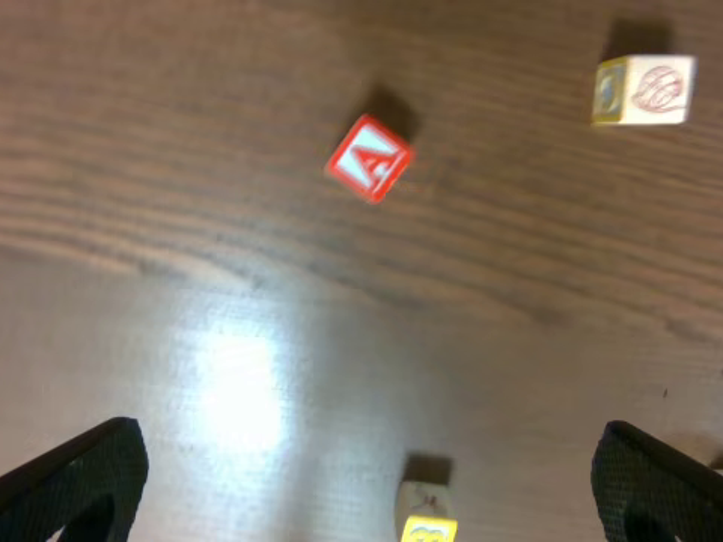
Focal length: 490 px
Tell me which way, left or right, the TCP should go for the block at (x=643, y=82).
Right.

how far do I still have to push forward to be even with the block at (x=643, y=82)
164 mm.

